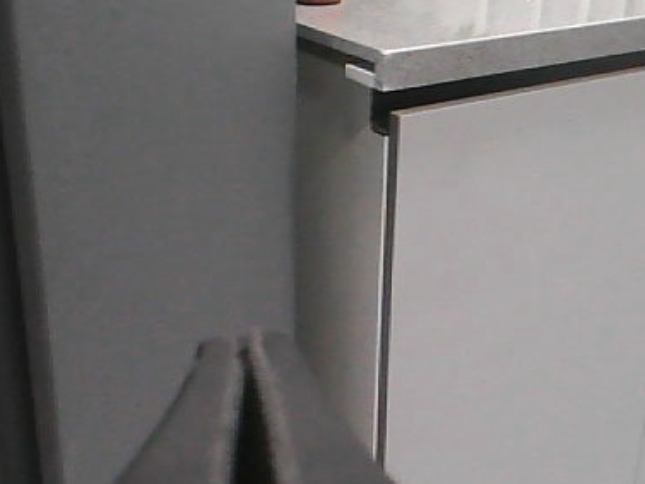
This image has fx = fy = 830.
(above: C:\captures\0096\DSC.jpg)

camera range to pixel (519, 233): 113 centimetres
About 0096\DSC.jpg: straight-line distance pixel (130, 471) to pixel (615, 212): 122 centimetres
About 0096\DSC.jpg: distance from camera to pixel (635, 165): 120 centimetres
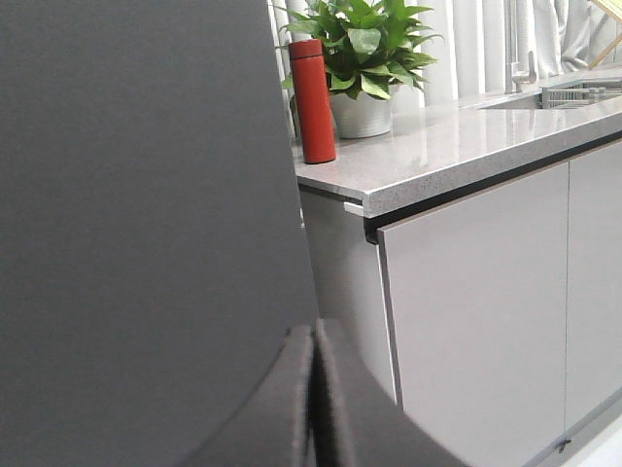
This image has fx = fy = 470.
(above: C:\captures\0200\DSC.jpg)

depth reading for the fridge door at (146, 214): 49 centimetres
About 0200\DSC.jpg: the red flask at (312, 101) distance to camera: 96 centimetres
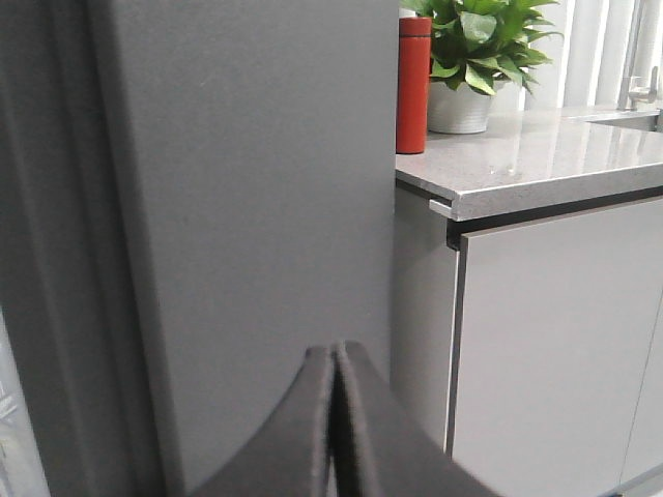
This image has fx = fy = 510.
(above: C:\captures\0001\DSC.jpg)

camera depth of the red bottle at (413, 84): 94 centimetres
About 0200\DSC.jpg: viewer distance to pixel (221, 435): 7 centimetres
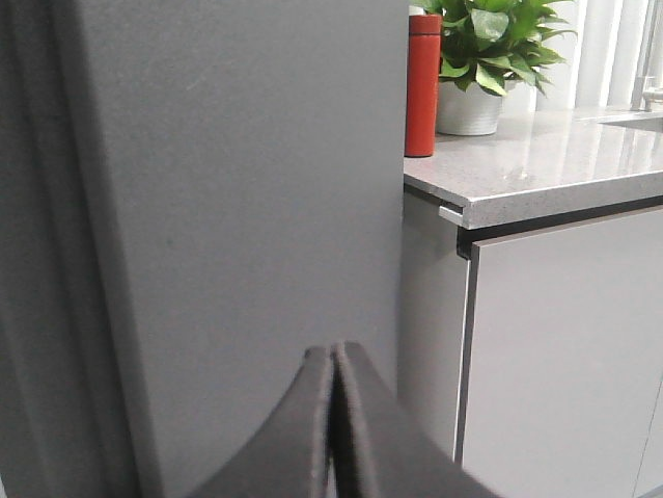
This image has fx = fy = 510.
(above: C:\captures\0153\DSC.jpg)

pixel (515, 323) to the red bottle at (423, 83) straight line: 45 centimetres
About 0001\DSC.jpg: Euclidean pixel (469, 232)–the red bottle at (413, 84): 31 centimetres
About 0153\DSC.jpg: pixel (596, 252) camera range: 91 centimetres
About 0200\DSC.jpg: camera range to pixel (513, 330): 100 centimetres
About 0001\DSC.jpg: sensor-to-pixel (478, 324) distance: 90 centimetres
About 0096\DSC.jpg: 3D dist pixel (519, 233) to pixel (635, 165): 21 centimetres
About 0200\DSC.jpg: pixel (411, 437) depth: 7 centimetres
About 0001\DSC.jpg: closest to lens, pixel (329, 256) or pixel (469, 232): pixel (329, 256)
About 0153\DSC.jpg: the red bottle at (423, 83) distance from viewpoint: 90 centimetres
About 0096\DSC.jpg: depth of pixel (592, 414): 139 centimetres
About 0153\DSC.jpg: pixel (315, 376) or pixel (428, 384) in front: pixel (315, 376)
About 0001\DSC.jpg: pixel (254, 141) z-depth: 56 centimetres
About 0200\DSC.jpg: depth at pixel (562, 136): 93 centimetres
